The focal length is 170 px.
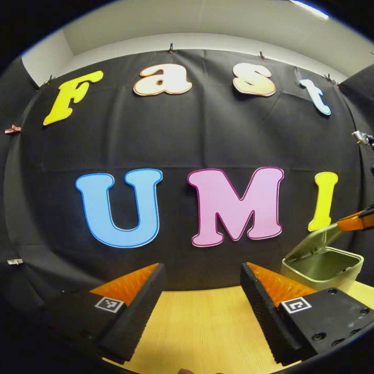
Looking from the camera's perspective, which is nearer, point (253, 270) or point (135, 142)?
point (253, 270)

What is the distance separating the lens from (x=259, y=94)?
52.8cm

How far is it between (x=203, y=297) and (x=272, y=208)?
49.5 centimetres

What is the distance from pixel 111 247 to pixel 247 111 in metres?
0.768

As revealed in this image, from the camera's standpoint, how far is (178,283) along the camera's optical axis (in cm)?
57.4

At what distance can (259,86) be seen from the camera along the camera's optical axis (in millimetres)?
528

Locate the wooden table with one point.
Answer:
(202, 322)

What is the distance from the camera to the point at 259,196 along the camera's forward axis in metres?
0.530

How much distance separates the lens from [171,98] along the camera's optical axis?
52.7 centimetres

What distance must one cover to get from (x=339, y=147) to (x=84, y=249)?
1.248m

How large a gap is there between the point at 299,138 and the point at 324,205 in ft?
1.124

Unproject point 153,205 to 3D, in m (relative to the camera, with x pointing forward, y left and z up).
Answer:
(0.523, 0.110, -0.068)

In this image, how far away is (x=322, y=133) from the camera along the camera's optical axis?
1.714 feet

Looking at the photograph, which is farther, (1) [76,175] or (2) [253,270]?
(1) [76,175]

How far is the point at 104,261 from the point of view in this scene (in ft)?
1.809

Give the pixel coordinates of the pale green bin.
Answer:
(328,269)

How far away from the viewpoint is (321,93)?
20.57 inches

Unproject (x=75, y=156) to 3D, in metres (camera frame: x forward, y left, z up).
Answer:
(0.518, 0.422, 0.129)
